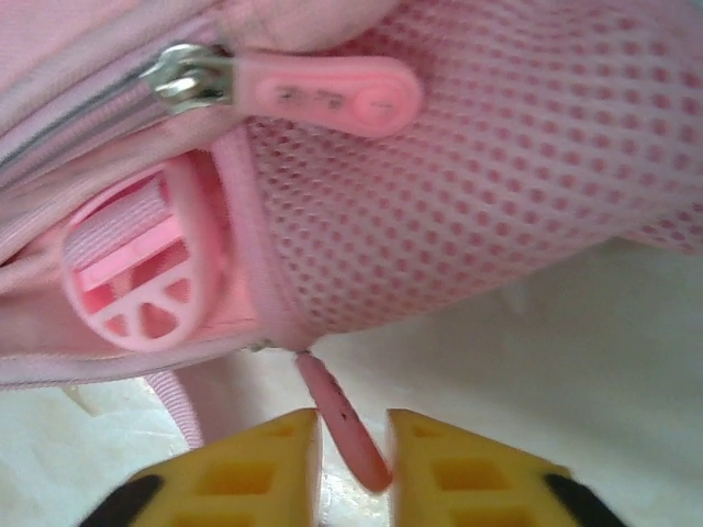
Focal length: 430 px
Input: depth check: the surface at <29, 209> beyond the surface at <369, 347>? Reply YES or NO.
Output: NO
Input: Please report the distance between the lens and the surface at <76, 141>.
Output: 7.6 cm
Input: Estimate depth: the surface at <335, 160>.
Output: 7.8 cm
Input: At what distance from the camera does the pink buckle located at <136, 280> appear?
Output: 8.2 cm
Input: Has the surface at <356, 496> got more than 20 cm of space between it and the camera? Reply YES or NO.
Output: NO
Input: Determine whether the surface at <426, 184> or the surface at <633, 338> is closer to the camera.
Output: The surface at <426, 184>
